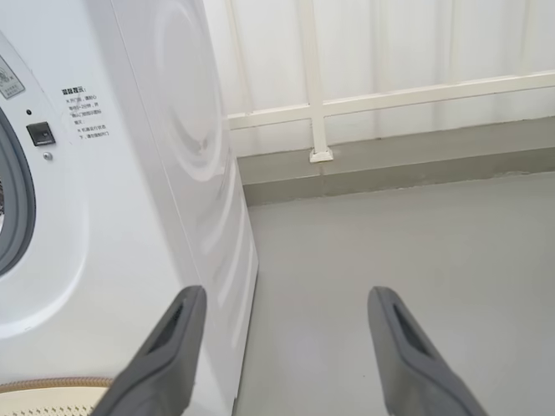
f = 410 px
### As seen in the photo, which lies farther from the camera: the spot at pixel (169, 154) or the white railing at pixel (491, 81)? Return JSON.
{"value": "white railing at pixel (491, 81)"}

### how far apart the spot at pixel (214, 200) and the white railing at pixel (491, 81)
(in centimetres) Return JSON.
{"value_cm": 91.5}

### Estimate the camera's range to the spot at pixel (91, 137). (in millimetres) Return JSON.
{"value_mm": 376}

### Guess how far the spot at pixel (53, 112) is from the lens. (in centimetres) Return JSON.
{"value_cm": 38.3}

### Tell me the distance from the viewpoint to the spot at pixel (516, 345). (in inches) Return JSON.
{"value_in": 24.6}

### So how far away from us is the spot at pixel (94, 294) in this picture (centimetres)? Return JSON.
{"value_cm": 46.2}

